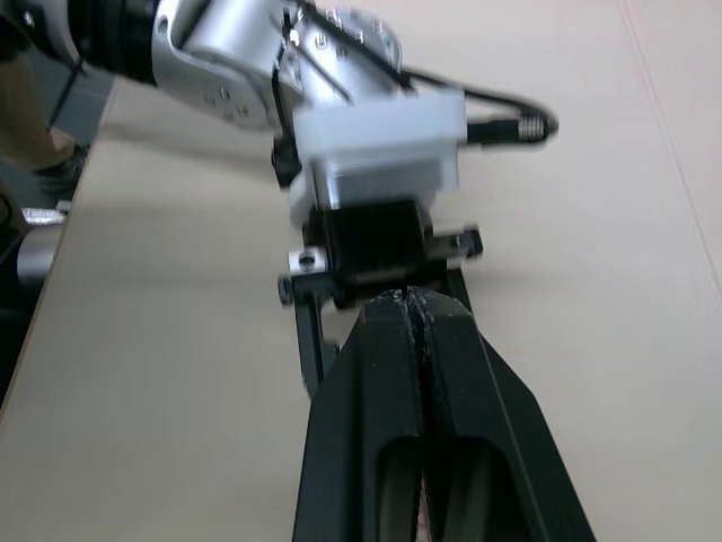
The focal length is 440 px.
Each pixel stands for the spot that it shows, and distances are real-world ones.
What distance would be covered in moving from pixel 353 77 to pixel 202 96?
0.266 ft

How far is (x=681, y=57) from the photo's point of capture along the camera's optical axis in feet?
1.083

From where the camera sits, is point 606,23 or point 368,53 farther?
point 606,23

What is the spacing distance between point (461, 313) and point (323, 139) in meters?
0.064

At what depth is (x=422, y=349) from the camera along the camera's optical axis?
7.2 centimetres

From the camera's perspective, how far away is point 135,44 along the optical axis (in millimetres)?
203

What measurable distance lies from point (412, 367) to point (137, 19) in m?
0.215

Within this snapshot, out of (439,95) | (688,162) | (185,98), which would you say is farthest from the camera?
(688,162)

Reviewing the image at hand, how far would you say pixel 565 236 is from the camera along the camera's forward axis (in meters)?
0.268

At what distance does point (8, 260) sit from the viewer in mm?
335

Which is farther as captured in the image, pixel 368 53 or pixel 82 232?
pixel 82 232

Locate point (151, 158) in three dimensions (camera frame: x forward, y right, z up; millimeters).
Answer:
(276, -133, 72)

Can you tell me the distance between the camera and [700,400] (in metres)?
0.232

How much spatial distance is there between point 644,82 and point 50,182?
106.4 cm

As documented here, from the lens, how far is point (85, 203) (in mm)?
263

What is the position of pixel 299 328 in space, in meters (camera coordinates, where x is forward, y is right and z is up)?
(0.175, -0.025, -0.022)

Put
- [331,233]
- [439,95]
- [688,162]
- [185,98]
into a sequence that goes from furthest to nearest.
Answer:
[688,162], [185,98], [331,233], [439,95]

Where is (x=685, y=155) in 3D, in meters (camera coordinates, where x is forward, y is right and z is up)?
(0.296, 0.219, 0.079)

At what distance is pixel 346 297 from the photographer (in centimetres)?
17.9

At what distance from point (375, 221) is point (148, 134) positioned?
19.7cm

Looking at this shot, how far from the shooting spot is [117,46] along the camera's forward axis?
0.204 meters

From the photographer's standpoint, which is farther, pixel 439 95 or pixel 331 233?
pixel 331 233

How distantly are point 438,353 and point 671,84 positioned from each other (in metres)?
0.365
